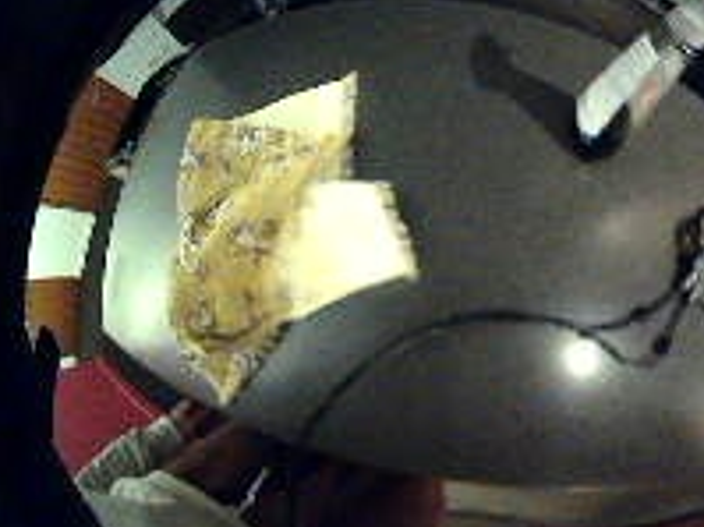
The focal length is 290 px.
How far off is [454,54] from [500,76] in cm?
7.1

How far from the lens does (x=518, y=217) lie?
0.266 metres

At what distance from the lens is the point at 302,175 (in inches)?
13.22

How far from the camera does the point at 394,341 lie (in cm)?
30.2

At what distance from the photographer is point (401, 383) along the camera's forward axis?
29.1 centimetres

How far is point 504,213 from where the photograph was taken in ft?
0.891

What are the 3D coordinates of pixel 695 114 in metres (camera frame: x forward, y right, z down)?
(0.170, 0.452, -0.264)

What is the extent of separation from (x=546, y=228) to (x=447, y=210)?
0.356 ft

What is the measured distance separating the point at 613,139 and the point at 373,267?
30.0 centimetres

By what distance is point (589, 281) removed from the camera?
0.751 feet

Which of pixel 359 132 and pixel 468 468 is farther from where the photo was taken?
pixel 359 132

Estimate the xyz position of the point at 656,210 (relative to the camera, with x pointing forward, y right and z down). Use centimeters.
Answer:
(20.0, 33.8, -8.1)

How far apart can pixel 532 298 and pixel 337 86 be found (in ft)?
1.199

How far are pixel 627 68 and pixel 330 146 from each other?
1.061ft

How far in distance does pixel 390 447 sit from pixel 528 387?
0.562 feet

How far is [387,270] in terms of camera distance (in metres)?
0.301

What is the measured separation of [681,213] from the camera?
18.3 centimetres

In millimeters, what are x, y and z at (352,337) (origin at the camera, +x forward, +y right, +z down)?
(320, -2, 81)

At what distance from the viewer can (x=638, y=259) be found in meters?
0.206

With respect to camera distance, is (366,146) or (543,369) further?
(366,146)

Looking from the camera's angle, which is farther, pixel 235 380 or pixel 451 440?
pixel 235 380
